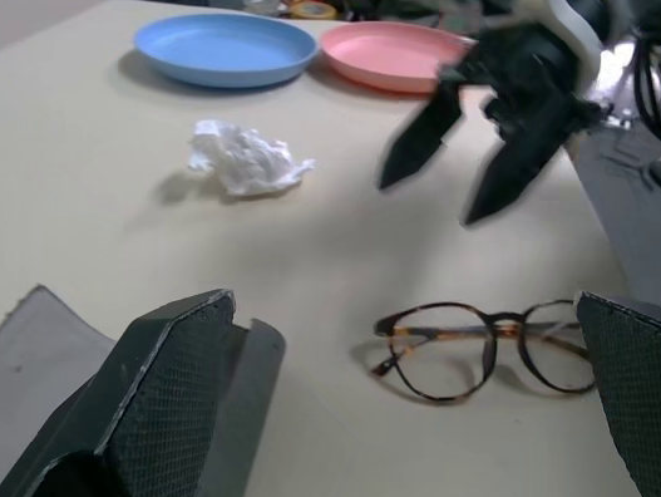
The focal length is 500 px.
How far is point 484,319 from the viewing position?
0.267 meters

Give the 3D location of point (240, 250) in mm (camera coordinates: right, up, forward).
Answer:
(-55, -1, 312)

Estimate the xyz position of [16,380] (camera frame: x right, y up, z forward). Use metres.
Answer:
(-0.141, -0.060, 0.227)

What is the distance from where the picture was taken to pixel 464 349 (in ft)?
0.831

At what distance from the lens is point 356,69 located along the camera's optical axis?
0.519 meters

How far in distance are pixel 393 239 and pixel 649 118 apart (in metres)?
0.212

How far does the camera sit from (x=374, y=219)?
1.130 feet

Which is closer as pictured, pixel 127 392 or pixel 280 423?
pixel 127 392

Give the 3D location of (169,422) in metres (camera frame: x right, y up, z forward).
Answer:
(-0.023, -0.025, 0.070)

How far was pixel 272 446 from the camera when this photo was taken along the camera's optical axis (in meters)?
0.209

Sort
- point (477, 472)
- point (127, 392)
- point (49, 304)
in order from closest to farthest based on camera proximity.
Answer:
point (127, 392)
point (477, 472)
point (49, 304)

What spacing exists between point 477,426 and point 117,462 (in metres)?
0.194

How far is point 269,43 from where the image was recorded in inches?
23.76

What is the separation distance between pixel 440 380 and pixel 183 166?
0.844 ft

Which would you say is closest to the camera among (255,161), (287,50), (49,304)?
(49,304)

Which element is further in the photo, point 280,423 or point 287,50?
point 287,50

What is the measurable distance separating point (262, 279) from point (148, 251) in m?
0.074

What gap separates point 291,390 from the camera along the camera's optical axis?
0.230 m

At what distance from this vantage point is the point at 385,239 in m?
0.327

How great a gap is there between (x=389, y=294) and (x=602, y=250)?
16.2cm

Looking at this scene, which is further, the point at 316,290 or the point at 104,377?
the point at 316,290

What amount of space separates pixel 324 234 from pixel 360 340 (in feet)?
0.311

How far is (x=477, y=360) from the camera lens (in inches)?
9.75
